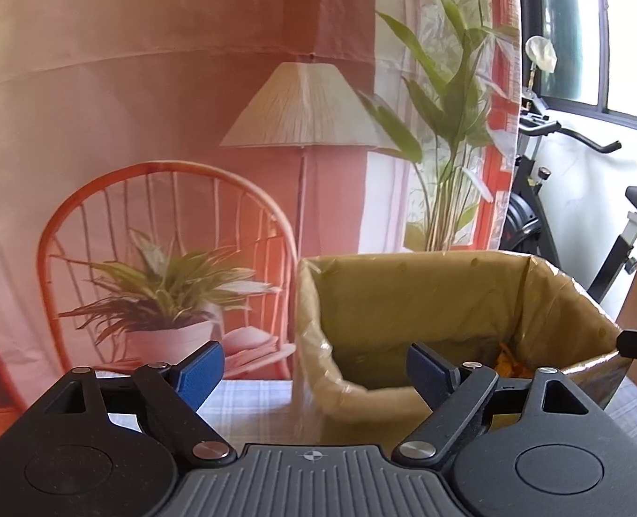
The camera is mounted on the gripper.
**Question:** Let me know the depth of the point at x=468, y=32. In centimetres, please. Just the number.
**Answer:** 49.5

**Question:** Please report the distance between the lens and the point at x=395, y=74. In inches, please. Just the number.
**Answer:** 19.0

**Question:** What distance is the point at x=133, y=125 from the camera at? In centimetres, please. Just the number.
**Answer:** 36.8

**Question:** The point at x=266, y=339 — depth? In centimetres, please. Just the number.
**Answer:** 59.5

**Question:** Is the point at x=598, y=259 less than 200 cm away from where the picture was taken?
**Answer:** Yes

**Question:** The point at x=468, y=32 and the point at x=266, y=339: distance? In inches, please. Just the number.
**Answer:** 26.3

